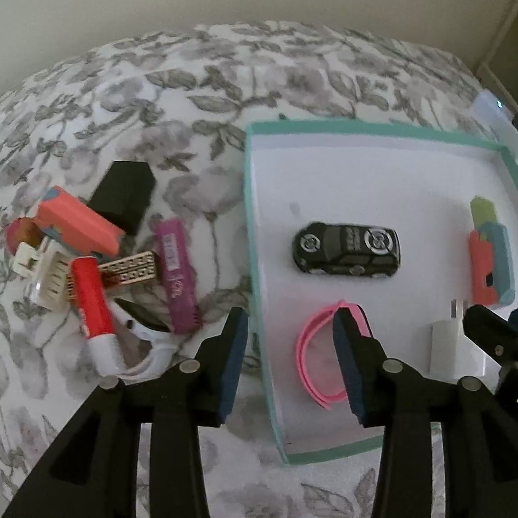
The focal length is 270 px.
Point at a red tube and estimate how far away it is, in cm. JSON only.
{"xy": [89, 300], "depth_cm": 12.6}
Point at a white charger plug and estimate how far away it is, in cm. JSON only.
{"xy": [451, 348], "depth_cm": 14.6}
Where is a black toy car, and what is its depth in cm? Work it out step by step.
Location: (346, 253)
Endpoints: (291, 246), (400, 253)
Size in pixels = √((400 - 291)² + (253 - 246)²) = 109 px
True size ≈ 7.1 cm
Distance = focal length × true size / size in pixels = 270 × 7.1 / 109 = 17.6 cm
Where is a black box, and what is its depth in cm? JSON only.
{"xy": [125, 198], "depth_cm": 16.7}
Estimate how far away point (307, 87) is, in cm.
26.0
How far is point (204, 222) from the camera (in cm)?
19.5
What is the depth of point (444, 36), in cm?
35.5
